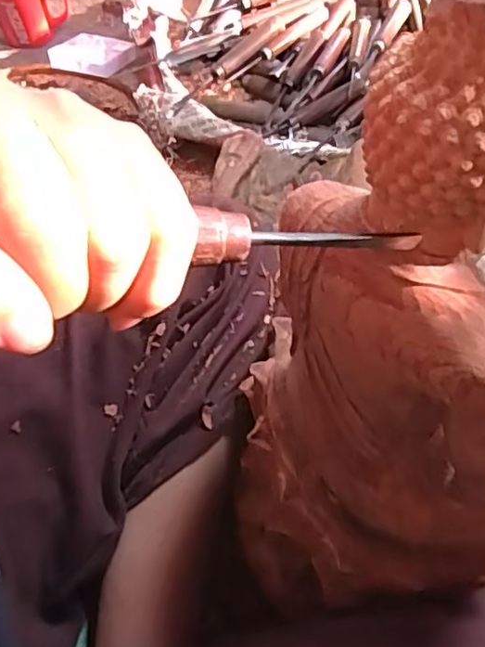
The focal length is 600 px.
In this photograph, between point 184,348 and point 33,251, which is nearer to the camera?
point 33,251

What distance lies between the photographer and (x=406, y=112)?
6.96 inches

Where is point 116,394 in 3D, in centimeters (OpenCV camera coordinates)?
(-8.4, 4.5, 42.1)

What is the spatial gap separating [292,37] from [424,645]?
653 millimetres

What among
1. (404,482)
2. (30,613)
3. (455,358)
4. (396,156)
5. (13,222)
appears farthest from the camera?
(30,613)

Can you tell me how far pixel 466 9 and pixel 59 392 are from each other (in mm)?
332

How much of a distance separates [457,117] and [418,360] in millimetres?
89

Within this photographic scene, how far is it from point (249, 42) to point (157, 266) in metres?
0.632

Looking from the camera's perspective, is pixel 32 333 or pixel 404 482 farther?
pixel 404 482

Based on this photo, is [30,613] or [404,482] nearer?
[404,482]

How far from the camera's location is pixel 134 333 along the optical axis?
0.421 metres

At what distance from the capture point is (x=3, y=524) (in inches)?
15.49

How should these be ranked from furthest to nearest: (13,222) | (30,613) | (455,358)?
(30,613) > (455,358) > (13,222)

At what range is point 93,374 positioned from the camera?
0.421m

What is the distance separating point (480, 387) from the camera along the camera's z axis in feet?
0.681

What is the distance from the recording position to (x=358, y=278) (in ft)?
0.738

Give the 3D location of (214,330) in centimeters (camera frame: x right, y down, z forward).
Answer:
(-1.9, 0.3, 42.9)

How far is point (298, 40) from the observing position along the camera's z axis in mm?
698

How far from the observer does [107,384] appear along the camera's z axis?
42.1 centimetres

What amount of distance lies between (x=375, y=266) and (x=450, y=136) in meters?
0.061

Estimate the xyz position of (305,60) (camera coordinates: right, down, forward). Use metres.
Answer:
(0.074, -0.312, 0.666)

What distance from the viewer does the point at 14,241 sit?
12.4 cm

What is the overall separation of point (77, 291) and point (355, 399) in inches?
6.31
